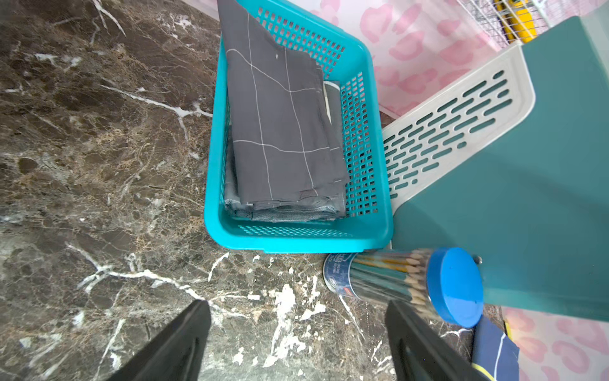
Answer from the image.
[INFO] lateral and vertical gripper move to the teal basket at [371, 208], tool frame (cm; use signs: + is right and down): 11, 9
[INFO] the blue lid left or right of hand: right
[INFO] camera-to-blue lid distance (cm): 20
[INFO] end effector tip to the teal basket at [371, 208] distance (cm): 27
